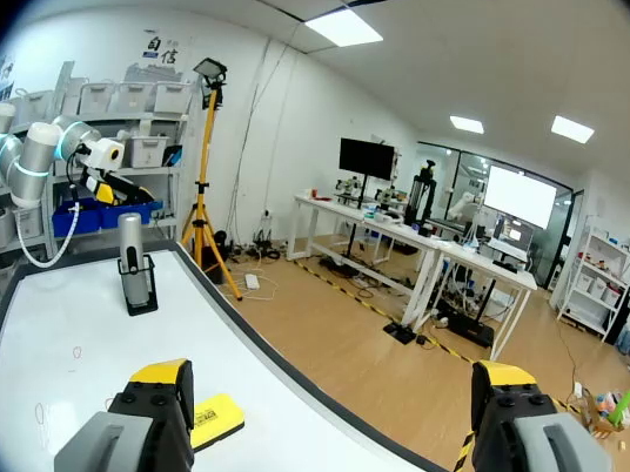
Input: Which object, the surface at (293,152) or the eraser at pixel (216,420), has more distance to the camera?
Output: the surface at (293,152)
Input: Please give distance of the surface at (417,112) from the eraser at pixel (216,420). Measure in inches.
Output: 202.7 in
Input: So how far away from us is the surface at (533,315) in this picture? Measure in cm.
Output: 222.4 cm
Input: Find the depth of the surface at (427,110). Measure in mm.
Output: 3879 mm
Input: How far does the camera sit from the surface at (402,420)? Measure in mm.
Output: 960 mm
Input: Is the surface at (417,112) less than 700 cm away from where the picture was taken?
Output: yes
